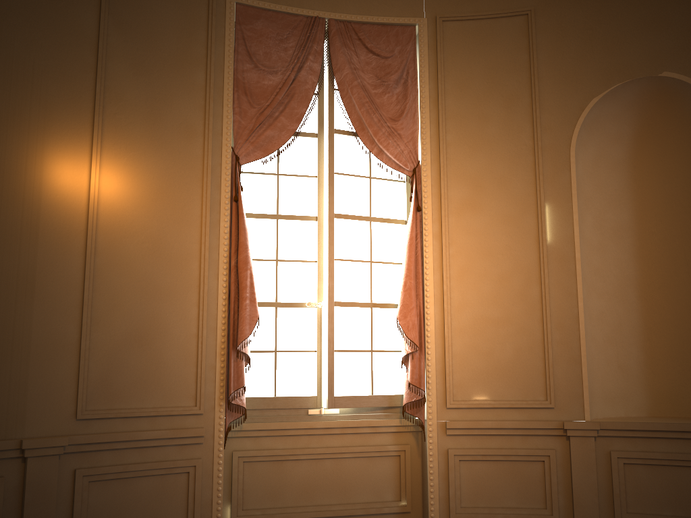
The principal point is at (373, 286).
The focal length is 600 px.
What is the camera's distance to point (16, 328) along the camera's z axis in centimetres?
314

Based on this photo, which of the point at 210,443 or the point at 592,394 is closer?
the point at 210,443

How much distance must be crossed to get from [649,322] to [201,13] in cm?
371

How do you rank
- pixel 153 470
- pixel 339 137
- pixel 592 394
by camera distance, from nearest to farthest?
1. pixel 153 470
2. pixel 592 394
3. pixel 339 137

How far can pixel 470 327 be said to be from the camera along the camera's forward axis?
4.05 metres

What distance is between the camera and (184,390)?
142 inches

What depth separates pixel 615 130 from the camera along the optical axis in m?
4.32

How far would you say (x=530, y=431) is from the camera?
3.88 m

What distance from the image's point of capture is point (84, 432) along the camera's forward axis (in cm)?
329

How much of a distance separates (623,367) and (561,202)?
1.23 metres

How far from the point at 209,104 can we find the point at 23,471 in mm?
2409

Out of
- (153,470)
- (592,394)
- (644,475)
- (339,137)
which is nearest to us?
(153,470)

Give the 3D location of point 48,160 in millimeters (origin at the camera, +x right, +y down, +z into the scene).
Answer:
(-1806, -705, 3334)

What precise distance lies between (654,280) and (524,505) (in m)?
1.81

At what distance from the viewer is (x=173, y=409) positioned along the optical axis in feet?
11.7

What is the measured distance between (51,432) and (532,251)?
10.2 feet

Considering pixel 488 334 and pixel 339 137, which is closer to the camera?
pixel 488 334

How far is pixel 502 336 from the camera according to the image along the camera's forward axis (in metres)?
4.01

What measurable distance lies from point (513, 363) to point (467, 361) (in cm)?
30

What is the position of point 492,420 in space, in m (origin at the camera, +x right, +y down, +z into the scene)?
(0.79, 0.88, 3.95)

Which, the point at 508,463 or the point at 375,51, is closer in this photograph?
the point at 508,463

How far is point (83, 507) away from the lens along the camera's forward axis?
3.23m

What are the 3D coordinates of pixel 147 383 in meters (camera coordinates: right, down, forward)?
(-1.32, 0.57, 3.51)
